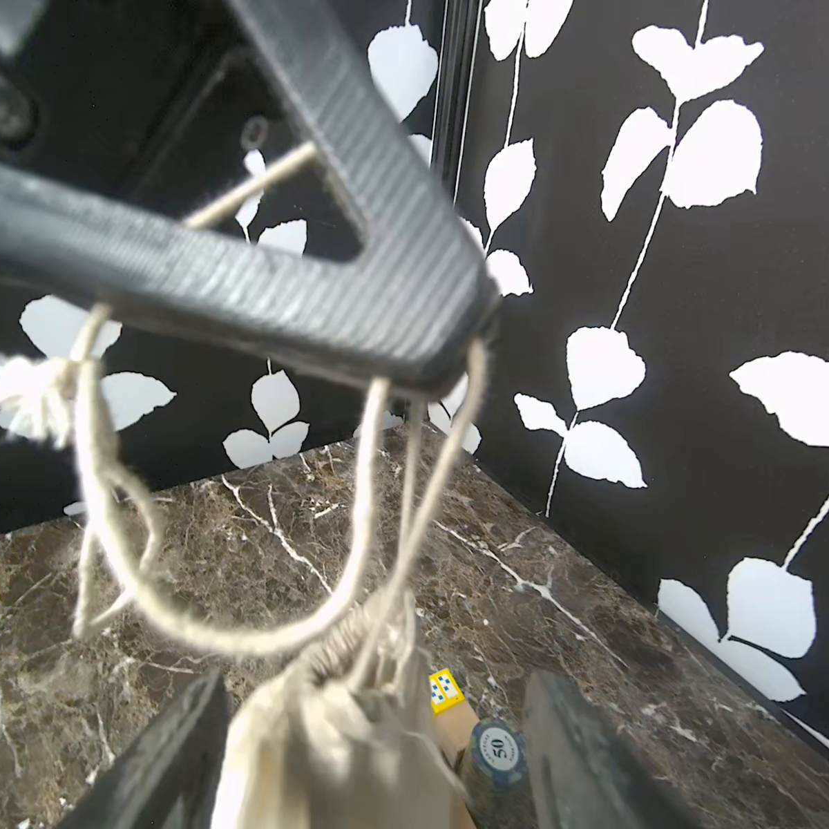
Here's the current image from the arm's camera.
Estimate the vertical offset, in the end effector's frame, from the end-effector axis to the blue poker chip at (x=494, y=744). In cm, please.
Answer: down by 23.9 cm
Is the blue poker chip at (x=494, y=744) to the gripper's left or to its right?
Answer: right
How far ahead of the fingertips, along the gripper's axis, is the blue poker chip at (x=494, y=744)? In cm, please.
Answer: 13.4 cm
